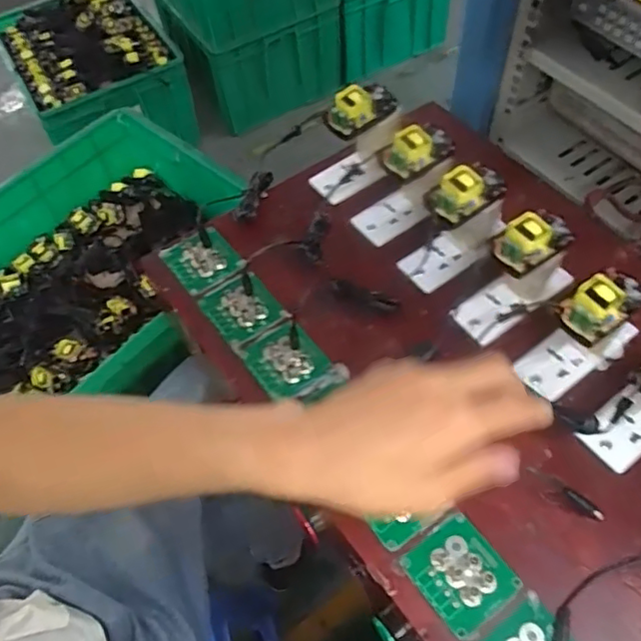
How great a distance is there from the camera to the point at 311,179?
0.654 metres

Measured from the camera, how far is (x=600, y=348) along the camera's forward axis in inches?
20.47

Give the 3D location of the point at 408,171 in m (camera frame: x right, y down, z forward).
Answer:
(0.080, -0.135, 0.542)

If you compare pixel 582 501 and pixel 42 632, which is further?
pixel 42 632

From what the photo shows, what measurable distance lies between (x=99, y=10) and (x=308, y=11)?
1.893ft

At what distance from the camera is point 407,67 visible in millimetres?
1938

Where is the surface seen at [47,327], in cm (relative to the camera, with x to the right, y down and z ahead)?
(-41.0, 1.1, 89.8)

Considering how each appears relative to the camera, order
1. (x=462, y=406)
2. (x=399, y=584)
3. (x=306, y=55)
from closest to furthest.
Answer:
(x=462, y=406) → (x=399, y=584) → (x=306, y=55)

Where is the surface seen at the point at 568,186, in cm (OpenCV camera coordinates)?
(29.7, -16.1, 71.5)

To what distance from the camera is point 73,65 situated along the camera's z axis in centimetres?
154.9

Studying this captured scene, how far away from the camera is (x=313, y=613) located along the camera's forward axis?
1093 millimetres

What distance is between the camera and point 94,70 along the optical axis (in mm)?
1538

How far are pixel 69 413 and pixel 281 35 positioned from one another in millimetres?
1514

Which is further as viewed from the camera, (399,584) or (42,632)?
(42,632)

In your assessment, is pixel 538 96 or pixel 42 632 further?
pixel 538 96

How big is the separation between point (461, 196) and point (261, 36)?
131.2 centimetres

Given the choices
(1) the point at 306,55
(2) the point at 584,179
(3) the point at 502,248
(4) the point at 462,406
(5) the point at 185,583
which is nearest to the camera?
(4) the point at 462,406

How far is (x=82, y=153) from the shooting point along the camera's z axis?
1034 mm

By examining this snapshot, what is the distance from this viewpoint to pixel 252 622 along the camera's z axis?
37.35 inches

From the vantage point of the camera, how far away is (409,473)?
0.338m

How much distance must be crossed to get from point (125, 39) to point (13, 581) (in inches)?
56.29

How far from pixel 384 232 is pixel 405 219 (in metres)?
0.025

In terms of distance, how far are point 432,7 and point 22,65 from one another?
122.0 cm
